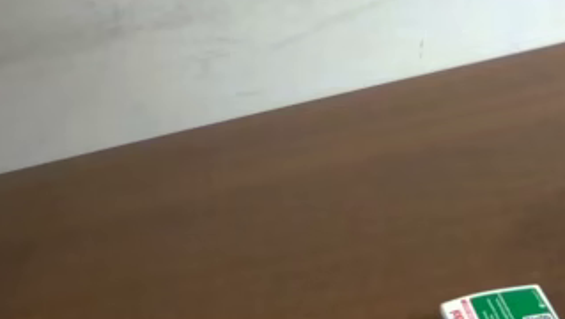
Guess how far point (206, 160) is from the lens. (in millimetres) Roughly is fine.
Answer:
571 millimeters
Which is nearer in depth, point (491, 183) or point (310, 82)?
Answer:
point (491, 183)
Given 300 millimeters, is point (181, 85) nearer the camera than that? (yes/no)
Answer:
no
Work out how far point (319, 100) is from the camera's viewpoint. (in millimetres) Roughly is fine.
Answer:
636 millimeters
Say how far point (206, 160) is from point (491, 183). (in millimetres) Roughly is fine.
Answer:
274 millimeters
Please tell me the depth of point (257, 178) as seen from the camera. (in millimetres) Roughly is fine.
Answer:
513 millimeters
